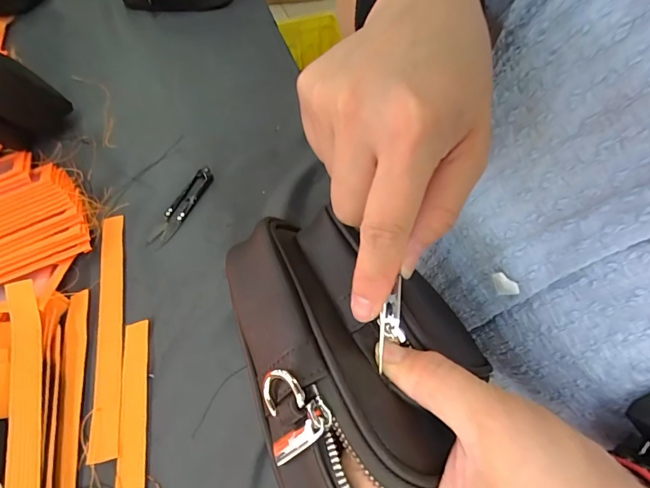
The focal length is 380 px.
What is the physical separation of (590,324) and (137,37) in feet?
2.026

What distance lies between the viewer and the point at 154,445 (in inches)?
11.17

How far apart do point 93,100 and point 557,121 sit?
20.90 inches

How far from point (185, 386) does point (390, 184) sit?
9.88 inches

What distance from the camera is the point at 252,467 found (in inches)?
10.64

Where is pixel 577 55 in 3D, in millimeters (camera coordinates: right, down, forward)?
(132, -99, 197)

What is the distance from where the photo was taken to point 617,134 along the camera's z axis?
7.49 inches

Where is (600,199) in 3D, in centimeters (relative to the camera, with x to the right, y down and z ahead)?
(14.4, -2.3, 19.8)

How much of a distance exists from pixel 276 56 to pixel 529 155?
0.443m

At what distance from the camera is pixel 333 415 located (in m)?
0.156

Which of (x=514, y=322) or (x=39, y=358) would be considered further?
(x=39, y=358)

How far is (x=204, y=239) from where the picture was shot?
37.3 centimetres

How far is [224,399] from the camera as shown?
298 mm

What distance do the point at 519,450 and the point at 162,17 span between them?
2.177 ft

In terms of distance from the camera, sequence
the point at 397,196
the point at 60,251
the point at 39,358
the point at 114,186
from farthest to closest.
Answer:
the point at 114,186 > the point at 60,251 > the point at 39,358 > the point at 397,196

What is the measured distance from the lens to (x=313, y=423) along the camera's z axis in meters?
0.157

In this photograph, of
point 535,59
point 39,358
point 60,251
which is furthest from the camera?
point 60,251

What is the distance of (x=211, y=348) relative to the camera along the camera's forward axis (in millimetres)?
316

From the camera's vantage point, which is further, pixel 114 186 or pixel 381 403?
pixel 114 186

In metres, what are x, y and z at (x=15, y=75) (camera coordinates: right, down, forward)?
(-0.294, -0.159, 0.357)

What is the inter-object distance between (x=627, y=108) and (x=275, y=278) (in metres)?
0.196

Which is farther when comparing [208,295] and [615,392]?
[208,295]

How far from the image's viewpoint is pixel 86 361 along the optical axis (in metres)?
0.319
